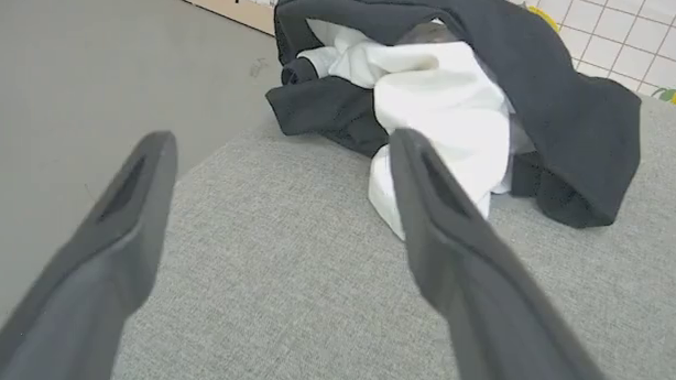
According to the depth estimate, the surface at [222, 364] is 247 millimetres from the camera.
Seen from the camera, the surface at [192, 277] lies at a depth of 281 millimetres.
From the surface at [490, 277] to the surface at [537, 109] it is 248 millimetres.
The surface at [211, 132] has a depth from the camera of 995 millimetres.
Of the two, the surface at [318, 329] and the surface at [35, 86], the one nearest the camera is the surface at [318, 329].
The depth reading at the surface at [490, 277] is 98 millimetres.
